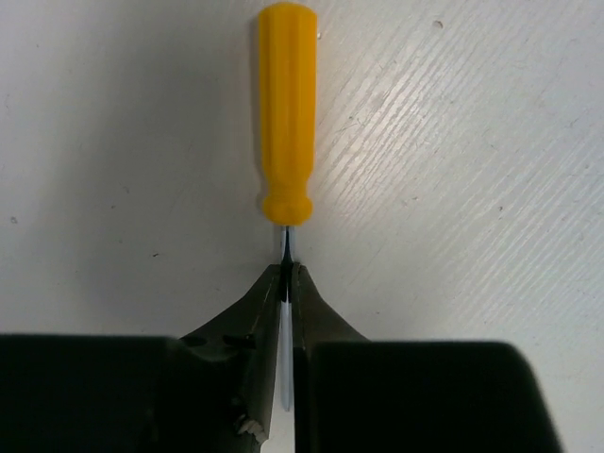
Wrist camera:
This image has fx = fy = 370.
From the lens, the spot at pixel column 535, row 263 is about 0.15 meters away.
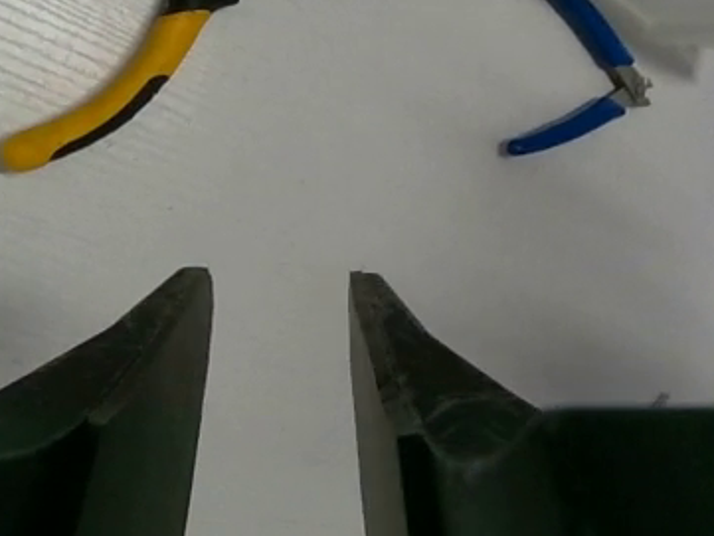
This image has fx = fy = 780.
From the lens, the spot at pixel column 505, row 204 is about 0.38 meters away.
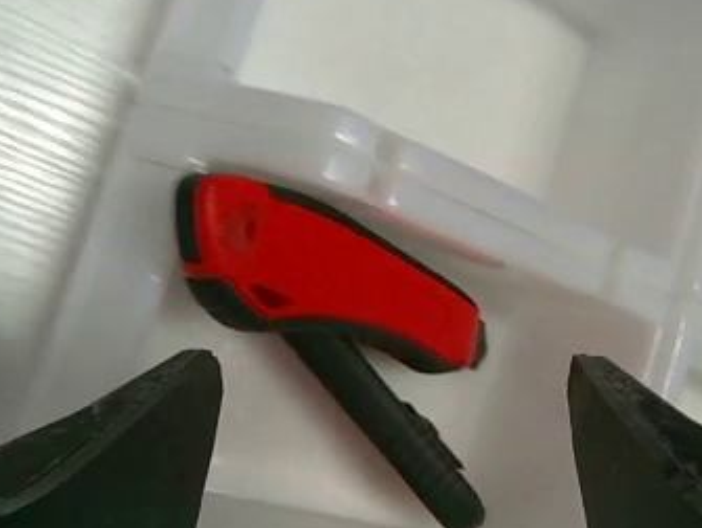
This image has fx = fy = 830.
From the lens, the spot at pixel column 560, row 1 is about 0.33 meters away.
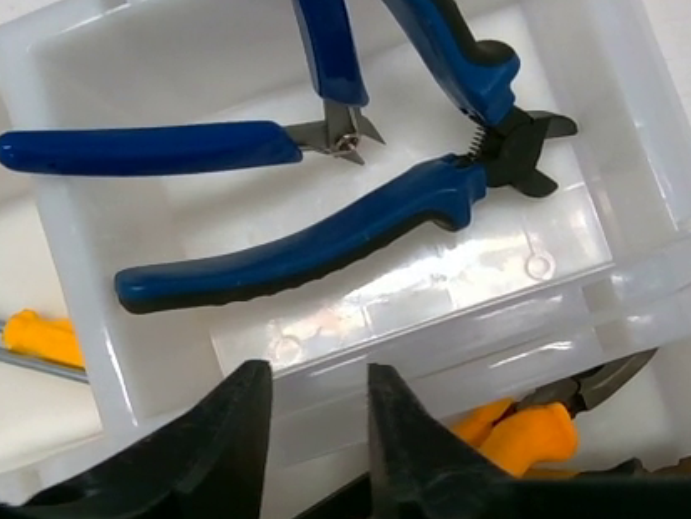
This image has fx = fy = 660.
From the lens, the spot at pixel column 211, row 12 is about 0.18 meters away.
